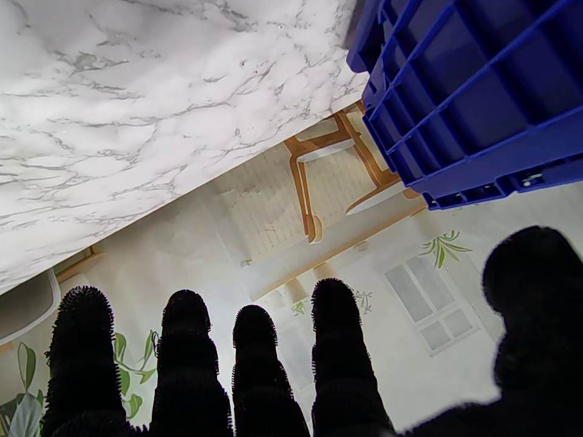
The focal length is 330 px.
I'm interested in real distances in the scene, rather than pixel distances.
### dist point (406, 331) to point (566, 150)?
~20.2 inches

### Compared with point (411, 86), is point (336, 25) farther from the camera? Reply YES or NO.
YES

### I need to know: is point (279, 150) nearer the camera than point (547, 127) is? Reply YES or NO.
NO

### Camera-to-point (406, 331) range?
~22.6 inches

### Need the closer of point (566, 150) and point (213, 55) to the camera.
point (566, 150)

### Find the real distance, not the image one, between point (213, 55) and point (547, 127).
~6.6 inches

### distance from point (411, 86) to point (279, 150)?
~15.9 inches

